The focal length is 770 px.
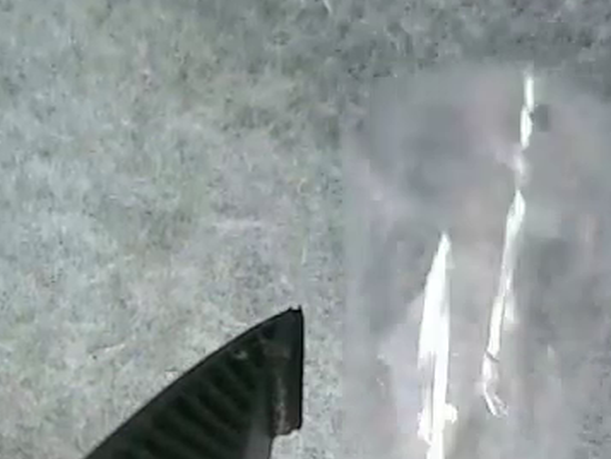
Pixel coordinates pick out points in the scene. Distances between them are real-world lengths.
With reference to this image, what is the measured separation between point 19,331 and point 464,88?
14.3 cm

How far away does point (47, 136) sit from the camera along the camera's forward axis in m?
0.20

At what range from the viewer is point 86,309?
8.32 inches

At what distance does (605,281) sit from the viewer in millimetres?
152

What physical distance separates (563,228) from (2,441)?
6.97 inches

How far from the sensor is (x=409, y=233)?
0.17 metres

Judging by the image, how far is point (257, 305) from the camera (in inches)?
7.41

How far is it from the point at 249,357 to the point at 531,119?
2.88 inches

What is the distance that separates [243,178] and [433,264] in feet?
0.16

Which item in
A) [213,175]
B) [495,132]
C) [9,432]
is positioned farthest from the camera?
[9,432]

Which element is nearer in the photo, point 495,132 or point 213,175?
point 495,132

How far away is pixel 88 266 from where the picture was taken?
207 mm

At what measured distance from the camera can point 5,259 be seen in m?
0.22

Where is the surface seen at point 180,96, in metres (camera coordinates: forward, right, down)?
(0.181, -0.028, -0.031)

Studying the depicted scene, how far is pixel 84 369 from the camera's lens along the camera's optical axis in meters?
0.22

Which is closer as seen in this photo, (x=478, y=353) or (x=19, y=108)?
(x=478, y=353)

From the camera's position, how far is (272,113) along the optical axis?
0.17 metres

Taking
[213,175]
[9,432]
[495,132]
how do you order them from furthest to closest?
[9,432] → [213,175] → [495,132]

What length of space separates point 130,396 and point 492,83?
129 mm

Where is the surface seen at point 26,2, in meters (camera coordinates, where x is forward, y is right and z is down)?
(0.191, -0.066, -0.054)

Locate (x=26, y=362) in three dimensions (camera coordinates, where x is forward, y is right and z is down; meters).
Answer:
(0.226, -0.077, 0.037)

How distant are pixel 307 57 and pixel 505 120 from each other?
0.146 ft

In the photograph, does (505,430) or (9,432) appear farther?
(9,432)
